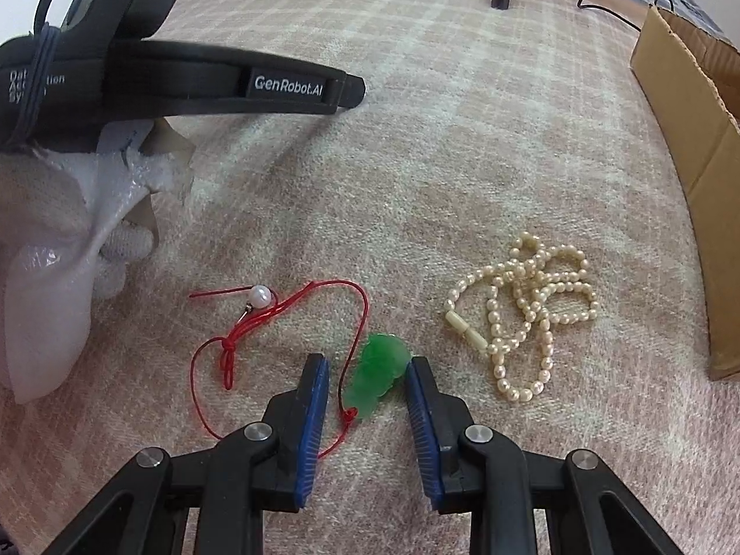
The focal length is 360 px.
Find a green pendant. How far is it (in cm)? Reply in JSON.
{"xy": [379, 375], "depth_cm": 11.5}
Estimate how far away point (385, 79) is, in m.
0.189
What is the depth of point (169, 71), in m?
0.072
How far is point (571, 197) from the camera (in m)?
0.142
